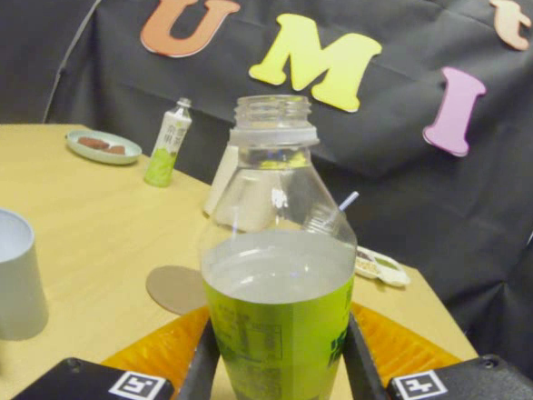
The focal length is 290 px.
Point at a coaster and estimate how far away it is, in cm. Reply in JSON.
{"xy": [172, 280], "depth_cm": 32.3}
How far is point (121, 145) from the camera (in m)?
0.729
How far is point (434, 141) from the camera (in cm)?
75.5
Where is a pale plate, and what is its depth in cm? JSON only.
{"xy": [119, 159], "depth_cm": 61.8}
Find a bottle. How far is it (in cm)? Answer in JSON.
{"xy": [277, 241], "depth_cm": 9.7}
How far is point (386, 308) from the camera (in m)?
0.437
